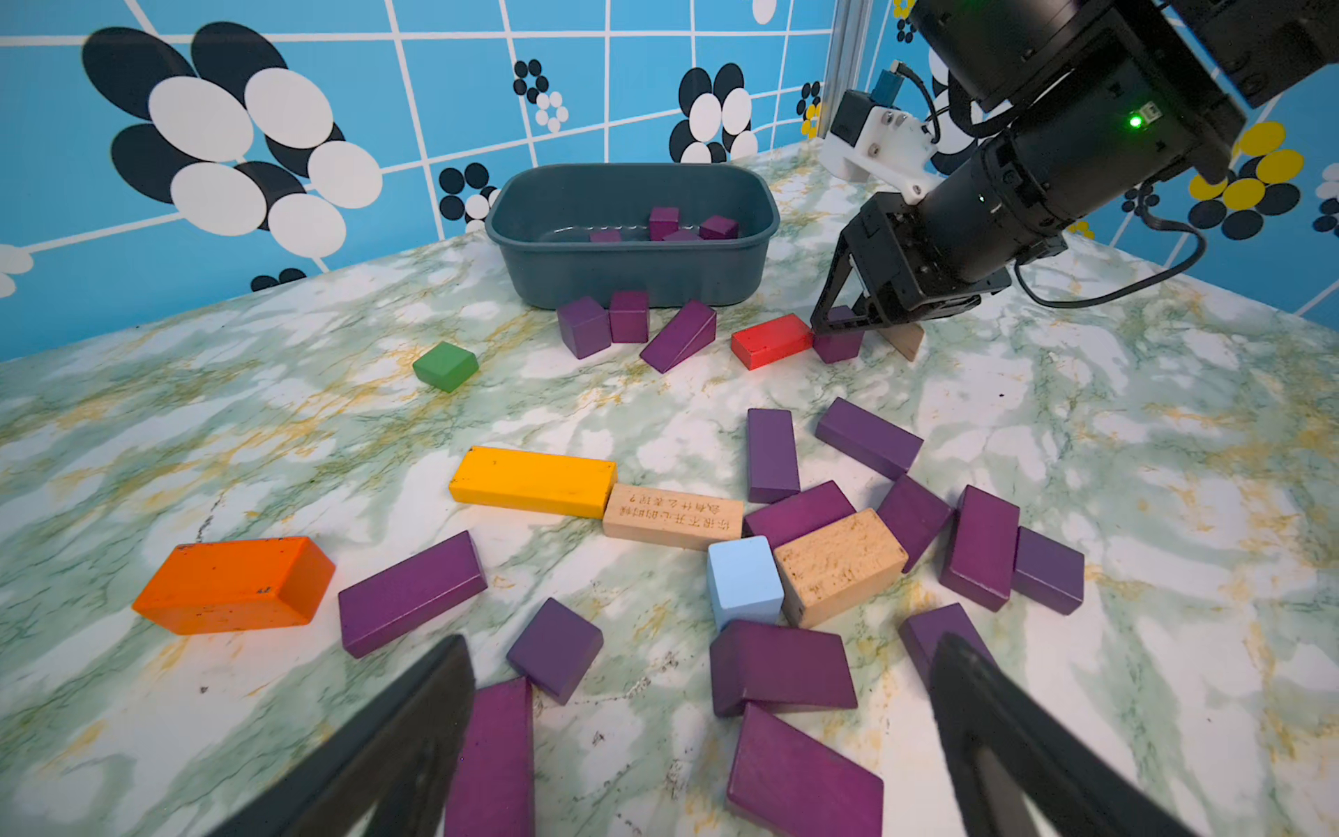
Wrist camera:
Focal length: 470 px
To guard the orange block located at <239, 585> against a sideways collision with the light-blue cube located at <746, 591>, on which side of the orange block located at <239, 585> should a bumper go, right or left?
right
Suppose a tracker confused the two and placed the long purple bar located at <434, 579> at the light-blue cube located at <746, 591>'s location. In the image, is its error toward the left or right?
right
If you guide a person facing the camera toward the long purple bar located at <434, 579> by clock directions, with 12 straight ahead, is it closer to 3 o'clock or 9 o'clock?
3 o'clock
